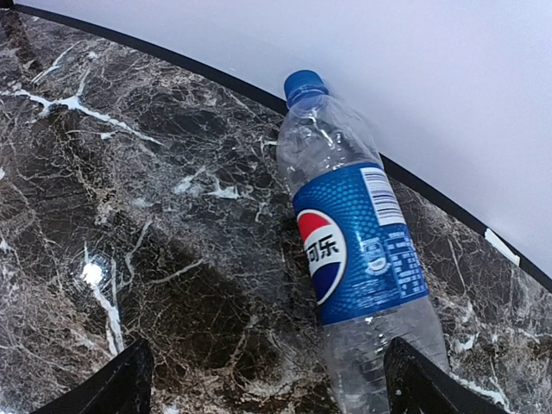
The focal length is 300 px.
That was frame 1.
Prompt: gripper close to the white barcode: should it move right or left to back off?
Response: left

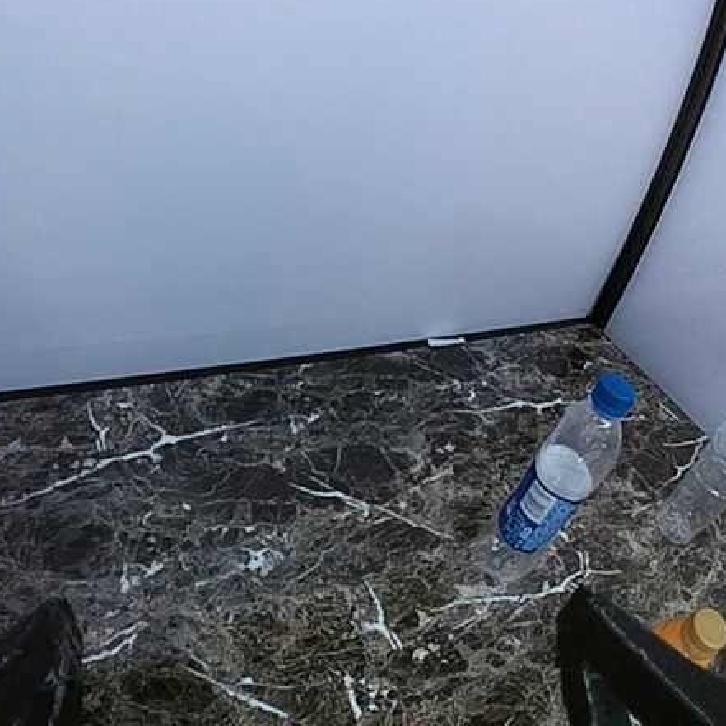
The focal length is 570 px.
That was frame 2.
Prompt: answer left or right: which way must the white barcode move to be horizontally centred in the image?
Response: left

